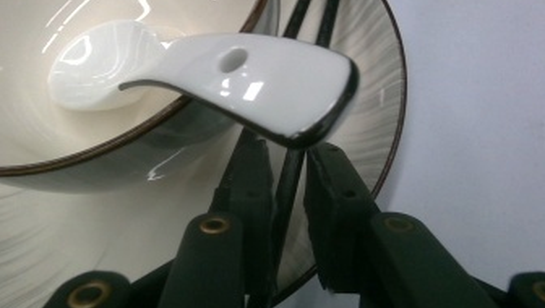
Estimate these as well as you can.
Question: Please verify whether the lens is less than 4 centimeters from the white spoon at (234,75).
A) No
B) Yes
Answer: A)

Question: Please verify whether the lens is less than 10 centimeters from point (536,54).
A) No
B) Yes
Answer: A)

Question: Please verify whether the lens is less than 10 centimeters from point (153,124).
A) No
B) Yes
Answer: B)

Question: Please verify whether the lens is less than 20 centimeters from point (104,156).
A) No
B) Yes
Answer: B)

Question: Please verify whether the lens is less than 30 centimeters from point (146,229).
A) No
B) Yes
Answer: B)

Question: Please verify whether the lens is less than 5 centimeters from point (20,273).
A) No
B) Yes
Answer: A)

